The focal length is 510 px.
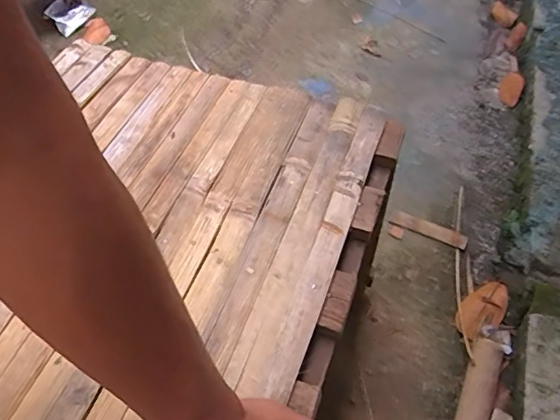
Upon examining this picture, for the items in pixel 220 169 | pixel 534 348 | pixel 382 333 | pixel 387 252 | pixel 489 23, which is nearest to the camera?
pixel 220 169

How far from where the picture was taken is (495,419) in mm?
798

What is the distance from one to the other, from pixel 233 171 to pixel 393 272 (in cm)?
51.9

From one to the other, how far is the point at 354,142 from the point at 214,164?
0.518ft

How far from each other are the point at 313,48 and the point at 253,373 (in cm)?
113.2

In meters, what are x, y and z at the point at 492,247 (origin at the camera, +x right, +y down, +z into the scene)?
(0.426, 0.075, 1.005)

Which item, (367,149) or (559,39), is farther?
(559,39)

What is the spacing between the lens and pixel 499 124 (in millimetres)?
1198

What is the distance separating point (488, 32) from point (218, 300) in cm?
128.2

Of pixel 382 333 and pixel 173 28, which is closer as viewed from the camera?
pixel 382 333

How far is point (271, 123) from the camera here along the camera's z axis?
59.1 cm

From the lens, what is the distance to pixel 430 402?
82.2 cm

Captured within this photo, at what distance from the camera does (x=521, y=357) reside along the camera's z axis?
833mm

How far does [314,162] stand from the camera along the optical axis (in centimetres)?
55.3

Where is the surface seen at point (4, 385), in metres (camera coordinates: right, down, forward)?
(-0.226, 0.144, 0.438)

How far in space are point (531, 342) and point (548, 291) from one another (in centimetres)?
11.1

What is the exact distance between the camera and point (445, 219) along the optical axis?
1.047m

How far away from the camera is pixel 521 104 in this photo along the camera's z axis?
120.3 cm

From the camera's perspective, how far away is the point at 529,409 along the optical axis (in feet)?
2.474

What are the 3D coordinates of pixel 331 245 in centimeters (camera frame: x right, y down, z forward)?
(4.9, 3.4, 48.6)

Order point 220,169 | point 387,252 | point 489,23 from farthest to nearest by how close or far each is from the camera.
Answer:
1. point 489,23
2. point 387,252
3. point 220,169

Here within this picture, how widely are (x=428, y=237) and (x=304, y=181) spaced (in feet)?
1.791

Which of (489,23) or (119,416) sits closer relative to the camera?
(119,416)
